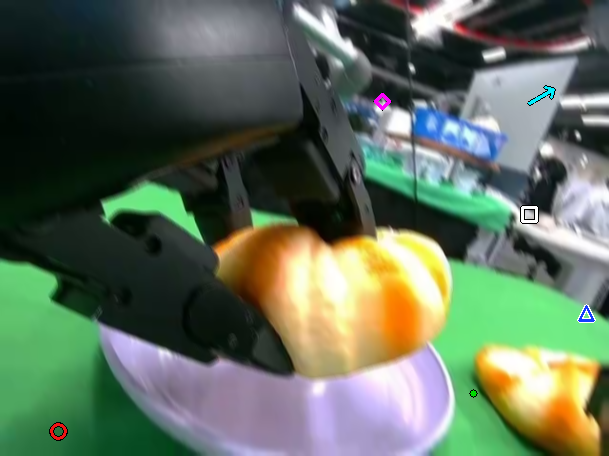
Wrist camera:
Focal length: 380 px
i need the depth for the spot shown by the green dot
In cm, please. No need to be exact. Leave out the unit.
24
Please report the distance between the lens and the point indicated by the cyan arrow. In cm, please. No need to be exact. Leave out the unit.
116
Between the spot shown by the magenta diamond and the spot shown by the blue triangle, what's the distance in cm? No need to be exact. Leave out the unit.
543
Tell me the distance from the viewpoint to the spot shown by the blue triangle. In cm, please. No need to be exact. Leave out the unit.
52
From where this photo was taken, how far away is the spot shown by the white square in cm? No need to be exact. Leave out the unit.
110
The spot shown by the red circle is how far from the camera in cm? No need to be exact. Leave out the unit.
13
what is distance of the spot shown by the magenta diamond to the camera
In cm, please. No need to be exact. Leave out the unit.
552
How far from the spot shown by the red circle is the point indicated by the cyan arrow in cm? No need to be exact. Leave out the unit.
143
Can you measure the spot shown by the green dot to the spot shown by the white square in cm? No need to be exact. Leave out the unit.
103
